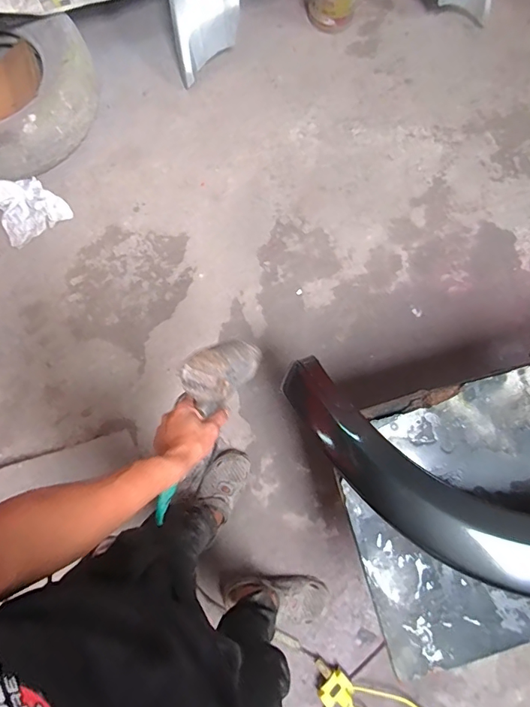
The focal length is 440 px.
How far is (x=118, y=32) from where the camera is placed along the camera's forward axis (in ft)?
4.645

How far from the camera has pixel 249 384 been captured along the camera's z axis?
1.289 meters

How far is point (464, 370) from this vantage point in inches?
49.06

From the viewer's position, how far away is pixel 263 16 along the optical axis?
1.413m

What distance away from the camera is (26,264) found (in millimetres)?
1340

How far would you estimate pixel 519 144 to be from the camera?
1.358 m

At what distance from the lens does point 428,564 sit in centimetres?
86.6

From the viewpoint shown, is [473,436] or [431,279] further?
[431,279]

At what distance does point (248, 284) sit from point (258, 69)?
732 mm

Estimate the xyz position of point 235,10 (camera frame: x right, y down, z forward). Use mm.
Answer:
(-90, -1049, 1293)

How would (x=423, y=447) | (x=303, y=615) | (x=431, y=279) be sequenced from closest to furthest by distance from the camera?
(x=423, y=447), (x=303, y=615), (x=431, y=279)

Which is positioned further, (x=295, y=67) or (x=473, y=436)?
(x=295, y=67)

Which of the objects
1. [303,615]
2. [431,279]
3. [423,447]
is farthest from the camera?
[431,279]

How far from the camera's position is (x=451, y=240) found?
1.350 m

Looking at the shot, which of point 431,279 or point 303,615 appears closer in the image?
point 303,615

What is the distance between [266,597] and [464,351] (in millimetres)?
838

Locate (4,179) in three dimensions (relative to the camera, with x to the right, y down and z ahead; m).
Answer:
(-0.772, -0.519, 1.313)

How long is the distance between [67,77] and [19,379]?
0.873 m

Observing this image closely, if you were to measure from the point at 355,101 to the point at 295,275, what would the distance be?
62.0 cm

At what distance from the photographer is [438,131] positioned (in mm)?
1384

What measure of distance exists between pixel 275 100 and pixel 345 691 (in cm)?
170.2

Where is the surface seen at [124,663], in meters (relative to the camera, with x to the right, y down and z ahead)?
(-0.100, 0.222, 0.336)

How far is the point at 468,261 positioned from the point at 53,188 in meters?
1.296
